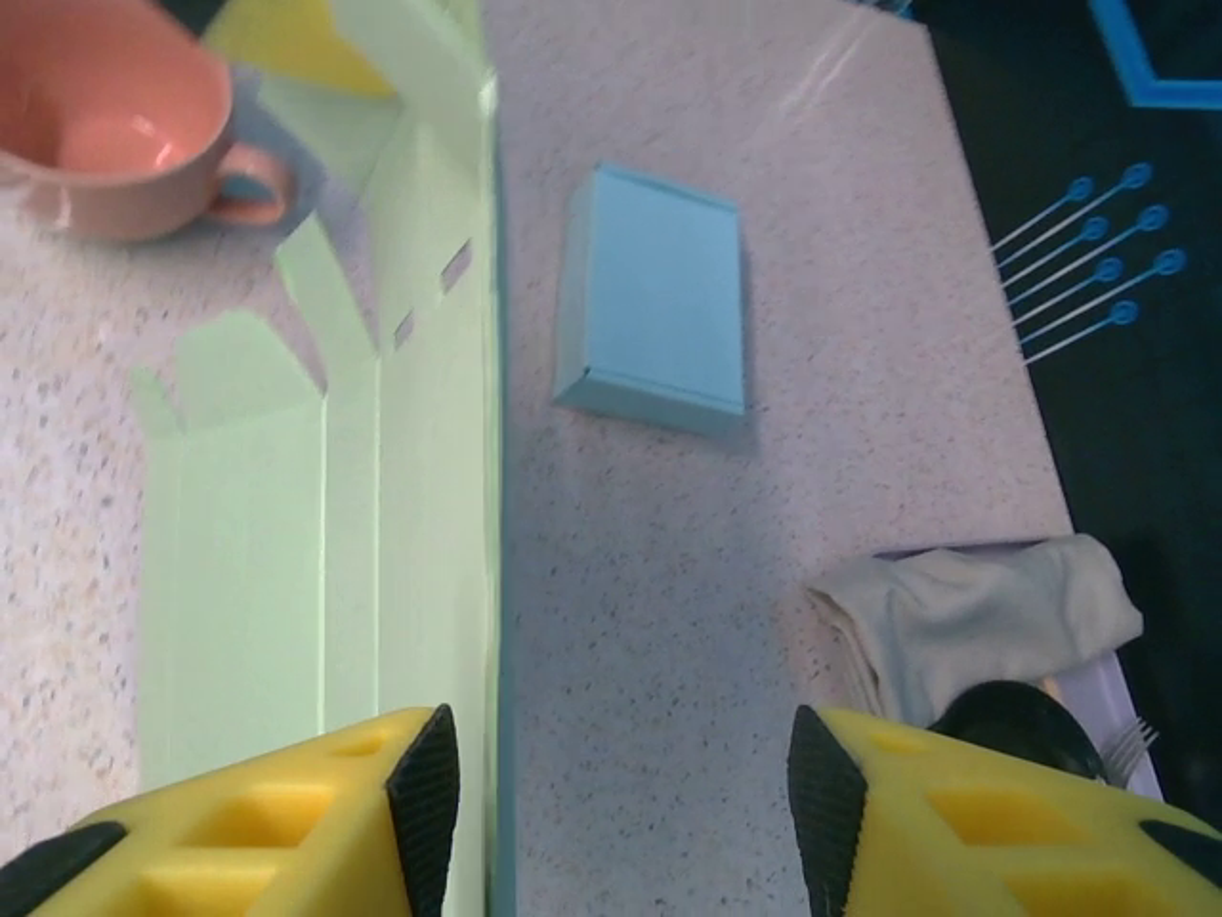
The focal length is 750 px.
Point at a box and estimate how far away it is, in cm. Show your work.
Pixel: (652, 281)
Endpoints: (559, 294), (740, 304)
Span in the image = sqrt((740 - 559)**2 + (304 - 294)**2) = 181 px
True span ~ 11.3 cm
Distance from the camera = focal length * true span / span in the image = 750 * 11.3 / 181 = 46.8 cm
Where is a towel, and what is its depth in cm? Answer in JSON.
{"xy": [936, 621], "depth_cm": 44.3}
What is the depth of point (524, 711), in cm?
38.1
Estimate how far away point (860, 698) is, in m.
0.428
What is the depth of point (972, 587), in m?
0.447
